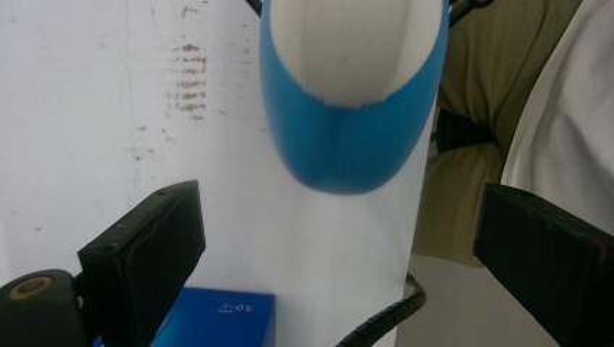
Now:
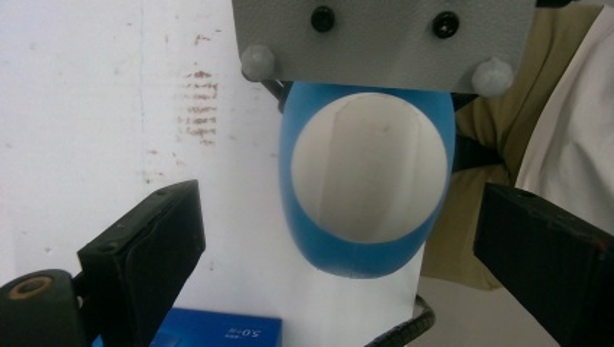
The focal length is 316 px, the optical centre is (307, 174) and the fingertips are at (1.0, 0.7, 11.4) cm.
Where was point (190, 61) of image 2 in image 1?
[178, 34]
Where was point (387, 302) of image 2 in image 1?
[380, 281]
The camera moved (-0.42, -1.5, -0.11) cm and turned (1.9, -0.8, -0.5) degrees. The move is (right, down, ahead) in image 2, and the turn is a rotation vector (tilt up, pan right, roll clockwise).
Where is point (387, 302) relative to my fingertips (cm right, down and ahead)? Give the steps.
In image 1: (380, 281)
Lens distortion: small, but there's too little parallax to triangulate reliably
Depth: about 33.4 cm
Right of the camera: about 8.5 cm
Down from the camera: about 13.7 cm
From the fingertips = (right, down, depth) - fingertips = (8.5, 13.7, 33.4) - (1.0, 0.7, 11.4) = (7.5, 13.0, 22.0) cm
Between the fingers? no
